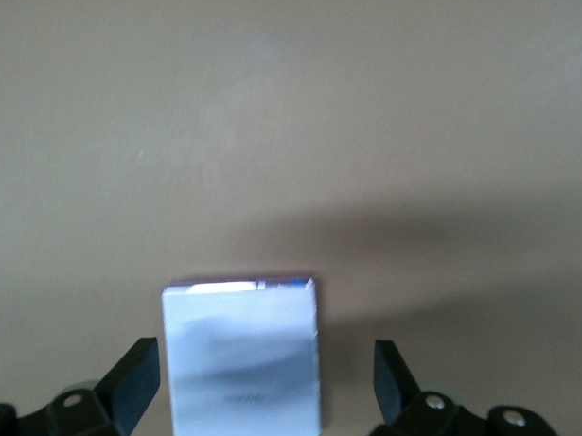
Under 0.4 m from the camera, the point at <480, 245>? yes
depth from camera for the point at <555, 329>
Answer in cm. 18.2 cm
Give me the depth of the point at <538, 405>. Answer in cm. 18.6 cm
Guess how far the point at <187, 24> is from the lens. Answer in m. 0.185 m
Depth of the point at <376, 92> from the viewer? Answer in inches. 7.1 in
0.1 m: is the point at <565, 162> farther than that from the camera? yes
